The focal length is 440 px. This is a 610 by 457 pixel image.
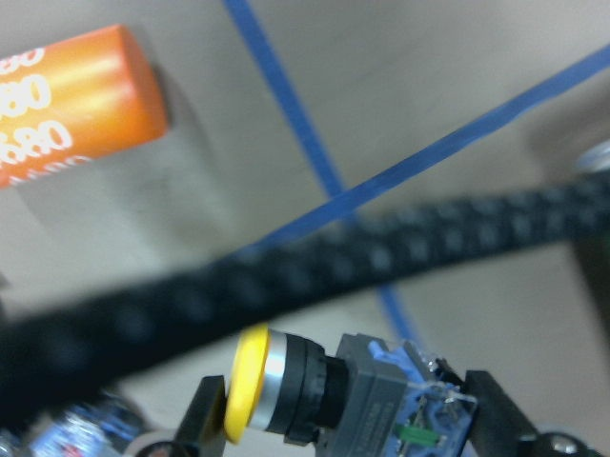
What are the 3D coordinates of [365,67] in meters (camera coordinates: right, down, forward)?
(0.028, -0.078, 0.212)

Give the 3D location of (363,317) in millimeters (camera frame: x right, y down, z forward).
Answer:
(30, 47, 237)

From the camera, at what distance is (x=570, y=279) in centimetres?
23.7

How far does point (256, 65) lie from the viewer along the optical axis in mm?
207

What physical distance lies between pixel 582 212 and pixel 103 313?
0.776 feet

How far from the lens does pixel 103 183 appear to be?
210 millimetres

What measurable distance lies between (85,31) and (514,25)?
20.1 cm

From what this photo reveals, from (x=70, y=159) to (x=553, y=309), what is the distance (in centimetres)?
24.8

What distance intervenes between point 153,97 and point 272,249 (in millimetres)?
89

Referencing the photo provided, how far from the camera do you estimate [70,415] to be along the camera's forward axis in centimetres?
20.4

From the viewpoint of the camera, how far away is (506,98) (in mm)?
221

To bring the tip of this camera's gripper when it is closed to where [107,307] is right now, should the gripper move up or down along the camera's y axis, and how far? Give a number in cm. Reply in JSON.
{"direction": "up", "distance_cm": 2.5}

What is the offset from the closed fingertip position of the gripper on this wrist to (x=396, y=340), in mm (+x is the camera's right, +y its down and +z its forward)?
(36, 3, 81)

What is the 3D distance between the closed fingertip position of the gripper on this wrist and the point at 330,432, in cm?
2.9

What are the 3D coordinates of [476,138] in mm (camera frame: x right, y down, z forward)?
(85, -46, 223)

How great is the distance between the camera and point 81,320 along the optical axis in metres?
0.178

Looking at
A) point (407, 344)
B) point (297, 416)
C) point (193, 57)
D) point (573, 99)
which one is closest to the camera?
point (297, 416)

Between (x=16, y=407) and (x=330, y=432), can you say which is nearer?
(x=330, y=432)

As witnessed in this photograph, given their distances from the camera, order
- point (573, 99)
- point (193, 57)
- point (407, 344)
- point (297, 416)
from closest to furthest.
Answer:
point (297, 416) < point (407, 344) < point (193, 57) < point (573, 99)

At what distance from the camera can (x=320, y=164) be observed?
218 mm

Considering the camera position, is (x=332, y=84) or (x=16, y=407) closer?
(x=16, y=407)

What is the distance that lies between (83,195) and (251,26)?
0.112 m

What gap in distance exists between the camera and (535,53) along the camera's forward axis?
0.218 metres

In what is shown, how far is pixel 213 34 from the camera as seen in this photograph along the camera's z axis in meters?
0.202

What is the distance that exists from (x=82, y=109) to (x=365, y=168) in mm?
127

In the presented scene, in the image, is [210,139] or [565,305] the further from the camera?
[565,305]

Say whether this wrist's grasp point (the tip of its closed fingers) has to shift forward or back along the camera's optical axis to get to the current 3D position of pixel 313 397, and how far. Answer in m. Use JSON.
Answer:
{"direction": "back", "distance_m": 0.029}
